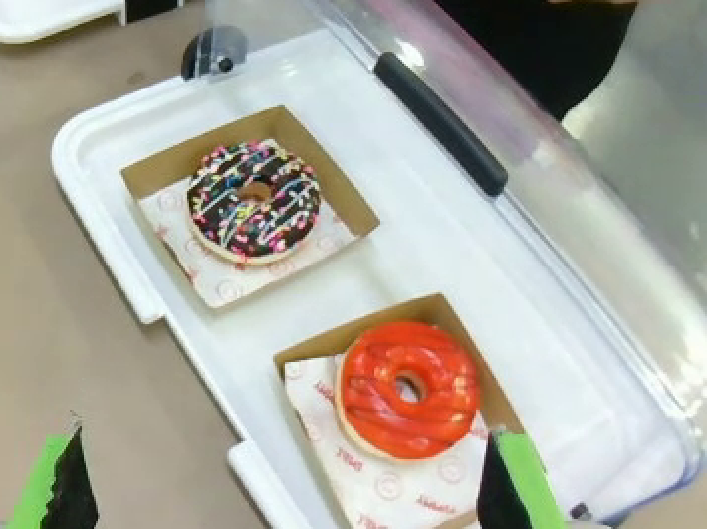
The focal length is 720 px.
Suppose a tracker confused the two and placed the sprinkled donut at x=253, y=193 at the red donut at x=417, y=424's location. In the image, is its error toward the right or left? -> Right
Keeping the sprinkled donut at x=253, y=193 visible while masking the red donut at x=417, y=424, from which side of the image should a card slide in: left or right? -> Right
Scanning this photo from bottom to top, which do you reach first, the red donut at x=417, y=424 or the sprinkled donut at x=253, y=193? -> The red donut
Is the cardboard box at x=174, y=166 closer to the image's right edge than to its left edge? -> No
